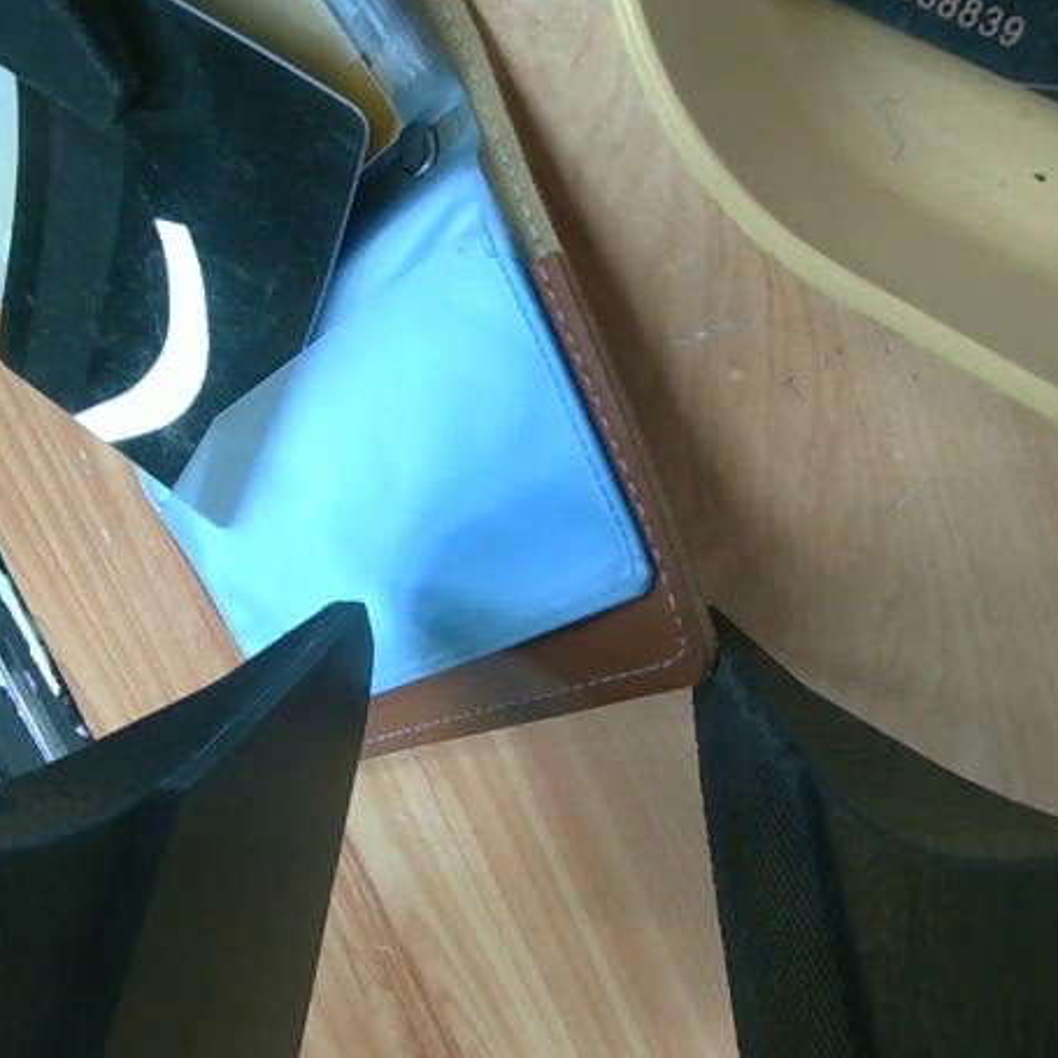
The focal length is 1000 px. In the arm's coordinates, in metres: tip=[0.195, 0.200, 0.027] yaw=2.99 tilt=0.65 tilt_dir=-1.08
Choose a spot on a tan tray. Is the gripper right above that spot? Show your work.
Tan tray: pixel (854, 168)
Going straight down, the gripper lands at: (521, 625)
Gap right in the image: about 0.041 m
Gap up in the image: about 0.066 m
Image right, in the arm's axes = (cos(yaw), sin(yaw)) = (cos(2.99), sin(2.99)) = (-0.989, 0.151)
Image up, in the arm's axes = (-sin(yaw), cos(yaw)) = (-0.151, -0.989)
Move = gap right * image right + gap up * image up = 0.041 * (-0.989, 0.151) + 0.066 * (-0.151, -0.989) = (-0.051, -0.059) m
Goal = tip + move = (0.195, 0.200) + (-0.051, -0.059) = (0.144, 0.141) m
Distance to move = sqrt((-0.051)^2 + (-0.059)^2) = 0.078 m
Lined up (within 0.02 m)? 0.078 >= 0.02, so no
